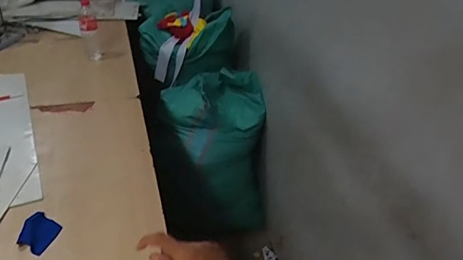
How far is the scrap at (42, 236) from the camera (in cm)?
88.5
